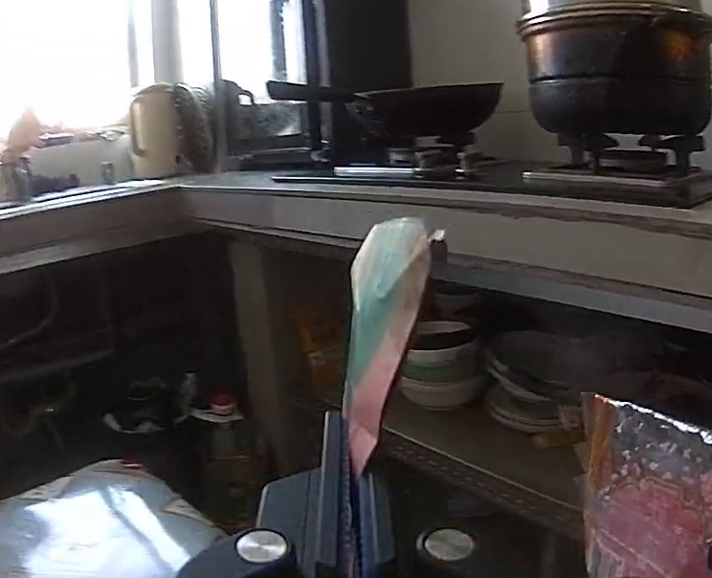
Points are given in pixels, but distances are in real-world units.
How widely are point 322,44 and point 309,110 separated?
0.501ft

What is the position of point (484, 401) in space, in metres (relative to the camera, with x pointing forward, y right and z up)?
(0.996, 0.224, -0.195)

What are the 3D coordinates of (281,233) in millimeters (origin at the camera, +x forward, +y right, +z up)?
(967, -122, 91)

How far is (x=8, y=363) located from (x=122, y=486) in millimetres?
877

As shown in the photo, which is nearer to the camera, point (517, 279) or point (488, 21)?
point (517, 279)

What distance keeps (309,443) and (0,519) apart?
0.760 m

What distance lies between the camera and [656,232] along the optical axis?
0.497 meters

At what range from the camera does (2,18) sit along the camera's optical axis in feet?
4.482

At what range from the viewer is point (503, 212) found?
0.627 metres

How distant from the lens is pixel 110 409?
1291 millimetres

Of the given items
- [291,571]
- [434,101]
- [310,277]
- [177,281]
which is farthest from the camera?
[177,281]

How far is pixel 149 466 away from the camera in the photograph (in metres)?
1.256

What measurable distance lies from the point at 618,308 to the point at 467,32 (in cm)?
89.9

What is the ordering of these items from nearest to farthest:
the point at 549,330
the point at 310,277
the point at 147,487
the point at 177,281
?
the point at 147,487
the point at 549,330
the point at 310,277
the point at 177,281

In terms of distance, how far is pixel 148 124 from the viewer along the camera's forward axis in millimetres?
1572

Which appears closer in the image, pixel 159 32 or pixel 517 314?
pixel 517 314

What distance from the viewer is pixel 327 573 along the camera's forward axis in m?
0.079

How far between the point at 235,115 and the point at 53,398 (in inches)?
35.66

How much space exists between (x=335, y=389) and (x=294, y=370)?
3.96 inches

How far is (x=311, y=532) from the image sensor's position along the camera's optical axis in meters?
0.088

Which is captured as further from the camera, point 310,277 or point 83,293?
point 83,293

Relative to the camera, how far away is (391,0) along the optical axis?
1316 millimetres

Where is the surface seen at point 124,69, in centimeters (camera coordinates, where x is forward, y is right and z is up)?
(165.3, -71.8, 68.7)
